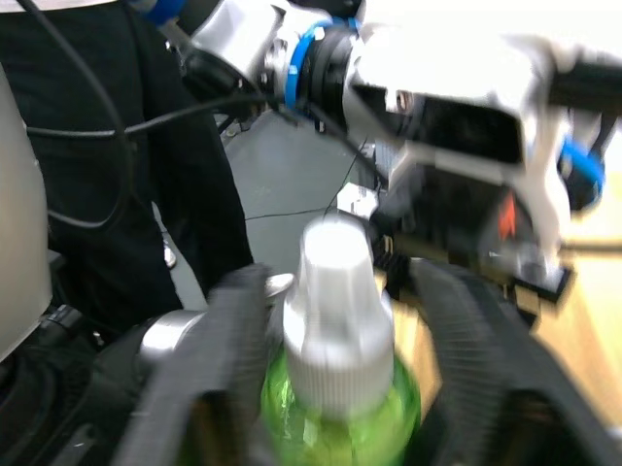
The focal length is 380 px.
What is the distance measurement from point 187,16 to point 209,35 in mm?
21

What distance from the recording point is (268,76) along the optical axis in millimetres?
233

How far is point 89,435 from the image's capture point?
238 millimetres

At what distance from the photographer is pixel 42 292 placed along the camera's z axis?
0.219 metres

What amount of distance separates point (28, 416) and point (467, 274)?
0.801 feet

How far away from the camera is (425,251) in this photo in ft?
0.440

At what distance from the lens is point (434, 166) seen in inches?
5.13

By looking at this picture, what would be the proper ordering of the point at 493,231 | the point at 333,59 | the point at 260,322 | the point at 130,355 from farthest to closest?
the point at 130,355
the point at 333,59
the point at 493,231
the point at 260,322

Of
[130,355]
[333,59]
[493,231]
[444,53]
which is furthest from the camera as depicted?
[130,355]

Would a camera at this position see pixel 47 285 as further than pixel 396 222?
Yes

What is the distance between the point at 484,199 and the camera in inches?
4.76

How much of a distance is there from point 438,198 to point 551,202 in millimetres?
35

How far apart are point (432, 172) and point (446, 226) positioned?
0.064 feet

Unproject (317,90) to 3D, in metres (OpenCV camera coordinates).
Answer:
(0.004, -0.079, 0.212)

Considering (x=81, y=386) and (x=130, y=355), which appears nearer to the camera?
(x=81, y=386)

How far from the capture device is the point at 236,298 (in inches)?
3.09

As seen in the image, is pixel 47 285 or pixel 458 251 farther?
pixel 47 285

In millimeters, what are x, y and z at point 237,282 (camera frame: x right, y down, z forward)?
(-16, 11, 82)

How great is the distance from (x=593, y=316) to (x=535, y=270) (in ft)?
0.723

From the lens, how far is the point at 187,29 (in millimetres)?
237

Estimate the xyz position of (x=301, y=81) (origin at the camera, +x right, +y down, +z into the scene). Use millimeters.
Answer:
(-5, -86, 217)

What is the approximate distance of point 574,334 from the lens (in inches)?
11.01
